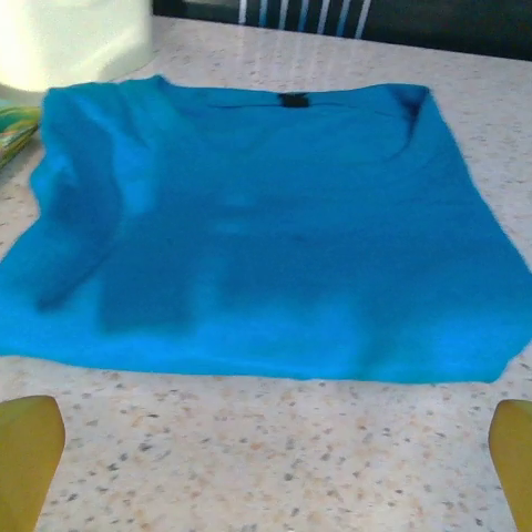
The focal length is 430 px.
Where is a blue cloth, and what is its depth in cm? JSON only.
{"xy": [328, 185], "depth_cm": 22.9}
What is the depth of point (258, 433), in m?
0.163
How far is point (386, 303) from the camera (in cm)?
17.2
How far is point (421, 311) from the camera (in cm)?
16.9
